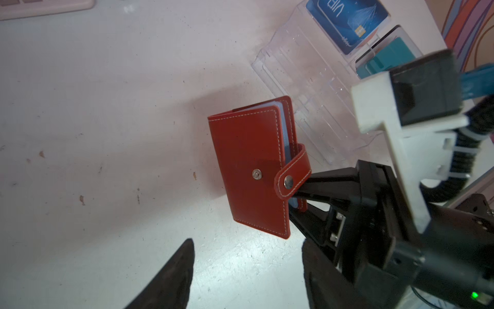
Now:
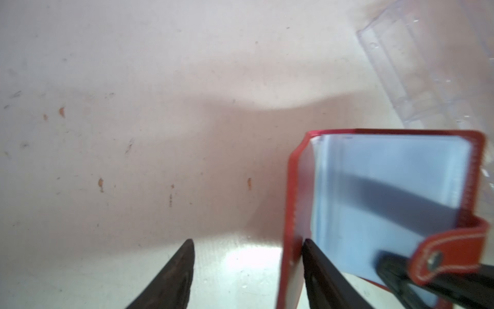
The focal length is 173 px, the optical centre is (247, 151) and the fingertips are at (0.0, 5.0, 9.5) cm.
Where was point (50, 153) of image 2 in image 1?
[36, 186]
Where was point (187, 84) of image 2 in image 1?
[138, 117]
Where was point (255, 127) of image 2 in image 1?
[192, 137]
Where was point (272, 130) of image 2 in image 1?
[204, 137]
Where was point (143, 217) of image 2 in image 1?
[119, 216]
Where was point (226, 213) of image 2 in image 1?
[181, 199]
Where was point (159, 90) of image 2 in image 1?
[118, 125]
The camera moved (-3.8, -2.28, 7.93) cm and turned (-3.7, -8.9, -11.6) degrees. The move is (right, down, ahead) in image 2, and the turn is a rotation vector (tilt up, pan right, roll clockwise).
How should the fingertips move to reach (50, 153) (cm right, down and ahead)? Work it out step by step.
Match in image 1: (36, 186)
Lens distortion: small
With the camera's turn undone = (36, 186) rotated by (3.7, 8.9, 11.6) degrees = (92, 136)
Shift in x = 92 - 50 = 42 px
Pixels from centre = 92 - 247 = -155 px
Depth = (focal length · move right - pixels from centre · move ahead) / shift = (173 · (-3.8) - (-155) · 7.93) / 42 = (-657.4 - (-1229.15)) / 42 = 571.75 / 42 = 13.6 cm
Right of the camera = (x - centre x) · depth / focal length = (50 - 247) · 13.6 / 173 = -15.5 cm
Down from the camera = (y - centre y) · depth / focal length = (153 - 151) · 13.6 / 173 = 0.2 cm
Offset = (right, down, depth) - fingertips = (-15.5, 0.2, 13.6) - (0.0, 5.0, 9.5) = (-15.5, -4.8, 4.1) cm
If I closed now, would that point be between the fingertips? no
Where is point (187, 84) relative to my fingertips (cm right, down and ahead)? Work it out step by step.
Match in image 1: (138, 117)
Lens distortion: small
With the camera's turn undone = (138, 117) rotated by (3.7, 8.9, 11.6) degrees = (180, 91)
Shift in x = 180 - 187 = -7 px, too small to triangulate
Depth by eye ≈ 15.2 cm
Right of the camera ≈ -5.3 cm
Down from the camera ≈ -5.5 cm
Offset = (right, down, depth) - fingertips = (-5.3, -5.5, 15.2) - (0.0, 5.0, 9.5) = (-5.3, -10.5, 5.7) cm
If I closed now, would that point be between the fingertips? no
